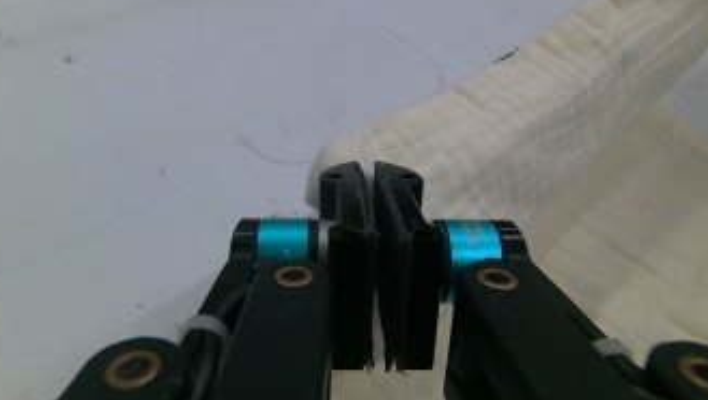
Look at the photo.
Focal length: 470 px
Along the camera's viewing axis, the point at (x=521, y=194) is 18 cm out.
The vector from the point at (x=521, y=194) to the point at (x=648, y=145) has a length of 17 cm.
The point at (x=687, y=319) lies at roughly 22 cm from the camera.
